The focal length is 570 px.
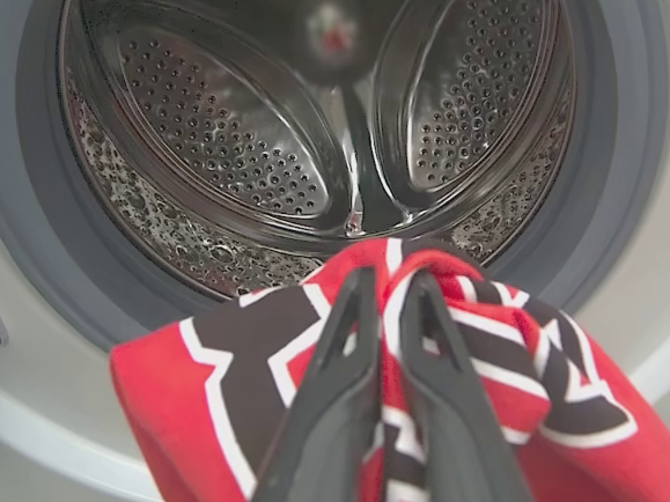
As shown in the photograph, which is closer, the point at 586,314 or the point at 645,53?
the point at 645,53

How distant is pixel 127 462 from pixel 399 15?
0.370 m

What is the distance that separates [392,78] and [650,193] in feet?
0.900

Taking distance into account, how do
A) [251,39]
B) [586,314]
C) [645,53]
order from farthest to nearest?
[251,39] → [586,314] → [645,53]

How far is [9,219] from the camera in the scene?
25.6 centimetres

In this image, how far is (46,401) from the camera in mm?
314

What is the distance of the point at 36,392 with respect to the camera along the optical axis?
31.1cm

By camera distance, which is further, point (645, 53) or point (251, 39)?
point (251, 39)

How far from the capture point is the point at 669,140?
0.240m

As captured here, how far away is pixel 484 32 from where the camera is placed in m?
0.465

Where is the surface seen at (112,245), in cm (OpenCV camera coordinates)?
(-11.8, -0.2, 30.8)

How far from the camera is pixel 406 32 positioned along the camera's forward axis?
45.6 cm

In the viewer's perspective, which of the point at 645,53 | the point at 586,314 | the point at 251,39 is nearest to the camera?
the point at 645,53

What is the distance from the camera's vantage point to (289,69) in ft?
1.531

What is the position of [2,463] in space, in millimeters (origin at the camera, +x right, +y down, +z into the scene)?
(-172, 110, 313)

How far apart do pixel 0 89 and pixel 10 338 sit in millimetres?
130

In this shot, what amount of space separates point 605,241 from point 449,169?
0.285 metres

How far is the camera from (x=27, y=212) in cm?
25.5

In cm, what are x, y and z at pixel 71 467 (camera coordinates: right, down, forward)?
(-14.0, 11.6, 32.1)

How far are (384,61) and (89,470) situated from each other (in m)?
0.359

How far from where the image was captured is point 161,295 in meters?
0.322

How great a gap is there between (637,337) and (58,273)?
29.6cm
